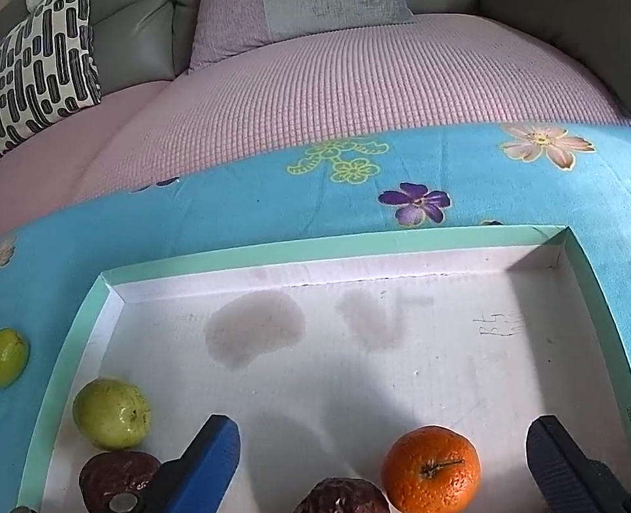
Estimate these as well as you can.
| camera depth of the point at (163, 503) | 3 in |
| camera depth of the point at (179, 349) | 9 in |
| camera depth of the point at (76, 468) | 7 in |
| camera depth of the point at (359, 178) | 12 in |
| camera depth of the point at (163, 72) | 35 in |
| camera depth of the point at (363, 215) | 10 in |
